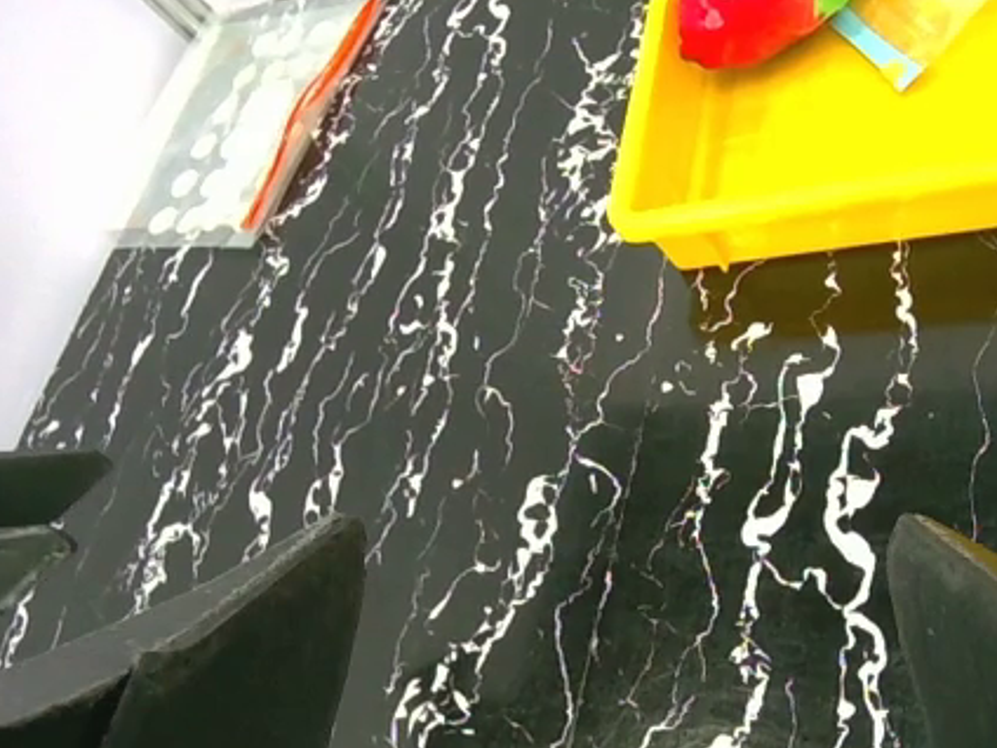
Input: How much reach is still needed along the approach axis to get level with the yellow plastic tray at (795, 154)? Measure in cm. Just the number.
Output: 37.4
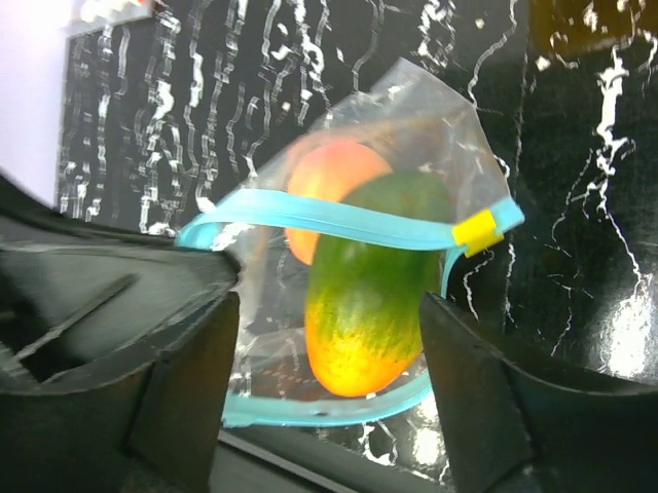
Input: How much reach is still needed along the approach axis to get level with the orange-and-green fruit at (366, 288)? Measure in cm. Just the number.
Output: 1.7
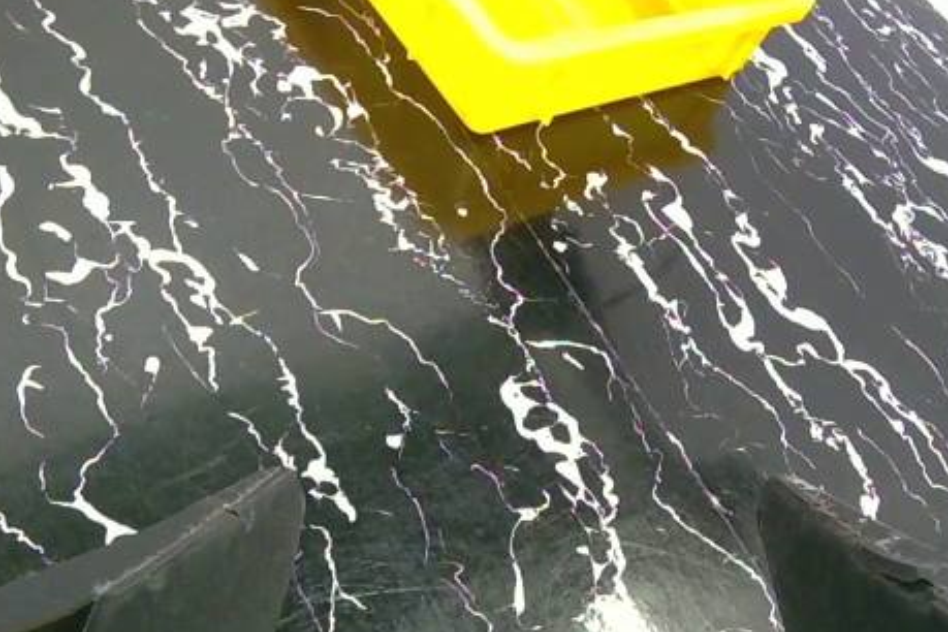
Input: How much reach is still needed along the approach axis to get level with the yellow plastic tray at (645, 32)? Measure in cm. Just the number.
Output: 31.0
